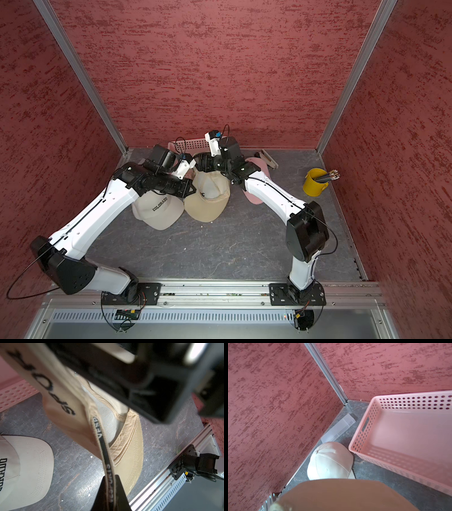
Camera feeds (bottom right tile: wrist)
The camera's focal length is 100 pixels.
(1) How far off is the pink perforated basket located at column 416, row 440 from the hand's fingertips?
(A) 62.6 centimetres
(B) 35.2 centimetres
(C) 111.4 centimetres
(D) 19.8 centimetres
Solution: B
